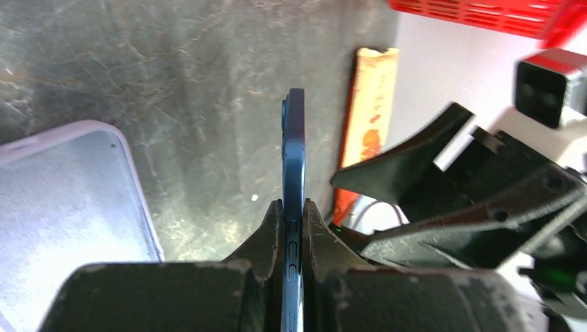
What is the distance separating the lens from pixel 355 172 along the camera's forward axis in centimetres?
23.6

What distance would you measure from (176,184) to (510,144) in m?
0.229

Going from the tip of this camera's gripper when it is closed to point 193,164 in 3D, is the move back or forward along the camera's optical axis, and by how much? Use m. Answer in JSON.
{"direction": "forward", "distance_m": 0.059}

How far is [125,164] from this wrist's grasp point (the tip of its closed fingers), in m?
0.096

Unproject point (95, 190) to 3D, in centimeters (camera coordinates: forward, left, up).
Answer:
(15.1, 10.3, -1.2)

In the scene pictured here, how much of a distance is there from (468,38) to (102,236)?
64.6cm

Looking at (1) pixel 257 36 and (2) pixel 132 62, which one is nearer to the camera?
(2) pixel 132 62

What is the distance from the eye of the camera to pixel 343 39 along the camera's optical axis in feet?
1.216

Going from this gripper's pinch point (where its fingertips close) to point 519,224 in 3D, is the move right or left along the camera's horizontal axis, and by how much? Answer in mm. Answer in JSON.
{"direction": "right", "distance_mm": 129}

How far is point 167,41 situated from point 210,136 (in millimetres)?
69

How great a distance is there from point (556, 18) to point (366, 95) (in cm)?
23.4

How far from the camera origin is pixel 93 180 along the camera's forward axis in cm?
14.8

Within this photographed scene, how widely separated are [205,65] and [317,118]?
0.637ft

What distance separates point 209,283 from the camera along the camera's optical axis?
32mm

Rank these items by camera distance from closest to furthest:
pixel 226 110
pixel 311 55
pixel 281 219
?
pixel 281 219
pixel 226 110
pixel 311 55

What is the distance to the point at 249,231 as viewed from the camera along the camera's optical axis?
0.987ft

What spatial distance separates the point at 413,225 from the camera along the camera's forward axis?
18.1 cm

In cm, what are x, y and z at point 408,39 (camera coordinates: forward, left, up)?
(60.5, -22.3, 25.9)

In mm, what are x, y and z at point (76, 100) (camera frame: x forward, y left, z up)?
(133, 100, 30)

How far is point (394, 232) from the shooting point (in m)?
0.180

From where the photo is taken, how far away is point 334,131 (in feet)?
1.419

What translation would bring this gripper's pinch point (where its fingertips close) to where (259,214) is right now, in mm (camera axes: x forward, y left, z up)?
(160, 38, -31)

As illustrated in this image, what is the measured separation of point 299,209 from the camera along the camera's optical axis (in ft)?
0.360

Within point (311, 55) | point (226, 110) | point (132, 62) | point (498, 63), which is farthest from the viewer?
point (498, 63)

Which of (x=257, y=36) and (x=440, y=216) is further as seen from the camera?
(x=257, y=36)

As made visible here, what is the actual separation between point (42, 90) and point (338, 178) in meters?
0.184

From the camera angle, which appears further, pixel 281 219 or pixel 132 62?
pixel 132 62
